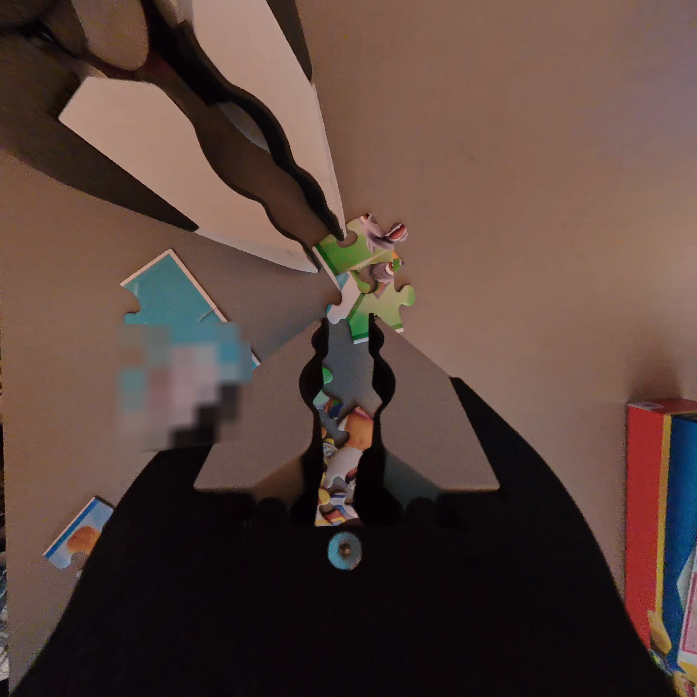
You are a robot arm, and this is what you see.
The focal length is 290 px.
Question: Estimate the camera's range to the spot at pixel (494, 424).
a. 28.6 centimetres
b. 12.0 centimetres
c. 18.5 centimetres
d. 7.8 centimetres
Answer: d

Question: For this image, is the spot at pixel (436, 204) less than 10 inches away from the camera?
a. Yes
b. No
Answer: a

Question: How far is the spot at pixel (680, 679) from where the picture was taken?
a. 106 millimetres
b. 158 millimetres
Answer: b

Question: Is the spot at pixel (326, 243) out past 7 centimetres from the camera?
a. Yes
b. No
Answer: a

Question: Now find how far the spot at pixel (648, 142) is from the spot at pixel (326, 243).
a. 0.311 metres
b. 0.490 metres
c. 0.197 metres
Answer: c

